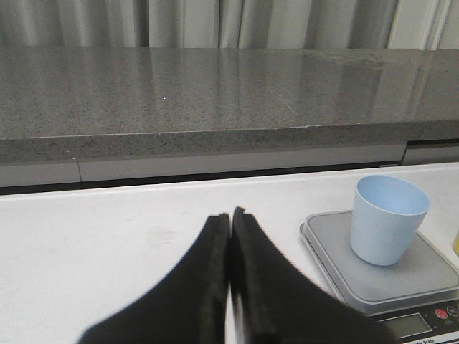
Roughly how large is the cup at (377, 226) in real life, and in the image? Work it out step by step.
Real size ≈ 10.0 cm
Opposite edges: (362, 258), (401, 179)
Size in pixels = √((401 − 362)² + (258 − 179)²) = 88 px
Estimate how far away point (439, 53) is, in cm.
119.4
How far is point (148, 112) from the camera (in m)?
0.61
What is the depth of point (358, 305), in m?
0.36
